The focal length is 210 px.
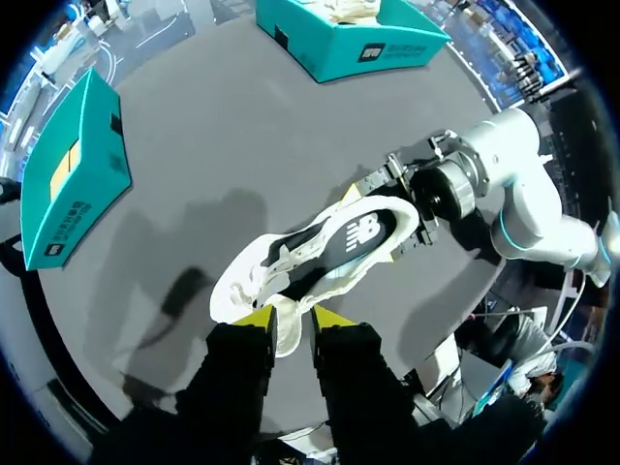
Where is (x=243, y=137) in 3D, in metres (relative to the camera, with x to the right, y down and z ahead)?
(-0.095, -0.154, 0.303)

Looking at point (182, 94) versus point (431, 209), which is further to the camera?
point (182, 94)

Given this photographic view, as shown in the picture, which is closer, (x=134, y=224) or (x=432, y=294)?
(x=134, y=224)

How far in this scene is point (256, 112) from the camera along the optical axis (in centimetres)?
30.6

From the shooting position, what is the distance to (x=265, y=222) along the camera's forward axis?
30.3cm

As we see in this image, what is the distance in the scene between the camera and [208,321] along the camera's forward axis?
289 millimetres

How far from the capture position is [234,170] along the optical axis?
0.30 meters

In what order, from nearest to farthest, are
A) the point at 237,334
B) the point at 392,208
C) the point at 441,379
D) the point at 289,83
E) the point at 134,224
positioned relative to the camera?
the point at 237,334 → the point at 392,208 → the point at 134,224 → the point at 289,83 → the point at 441,379

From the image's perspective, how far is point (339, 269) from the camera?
0.849 ft

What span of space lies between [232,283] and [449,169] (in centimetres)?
29.5

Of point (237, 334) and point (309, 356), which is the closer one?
point (237, 334)

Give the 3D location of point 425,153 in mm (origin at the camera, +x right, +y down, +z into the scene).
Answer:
(250, -156, 337)

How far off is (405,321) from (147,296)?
47.5 cm

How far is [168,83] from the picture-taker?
28.8cm

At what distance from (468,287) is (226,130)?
23.35 inches

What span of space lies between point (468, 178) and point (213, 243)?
1.156 feet

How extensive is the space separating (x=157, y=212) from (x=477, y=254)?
66.3 centimetres

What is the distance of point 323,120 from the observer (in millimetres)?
317

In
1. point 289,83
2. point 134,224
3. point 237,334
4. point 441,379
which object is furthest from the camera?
point 441,379

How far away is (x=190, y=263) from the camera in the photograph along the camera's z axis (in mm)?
289

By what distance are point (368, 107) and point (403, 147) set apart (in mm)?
103

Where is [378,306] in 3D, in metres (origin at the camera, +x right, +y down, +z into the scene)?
(0.132, 0.130, 0.318)

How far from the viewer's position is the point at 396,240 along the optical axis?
22.0 cm
